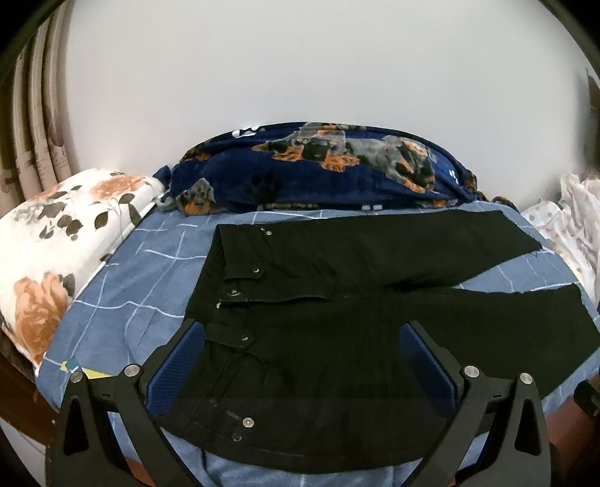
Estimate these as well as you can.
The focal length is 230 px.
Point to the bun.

I don't see any bun in this image.

Estimate depth: the navy dog-print blanket at [319, 172]. (in cm)

45.8cm.

How far away from the viewer does the spot at [212, 401] sit? (in cm)

17.8cm.

Which one's nearer, the spot at [404, 104] or the blue checked bed sheet at [124, 296]?

The blue checked bed sheet at [124, 296].

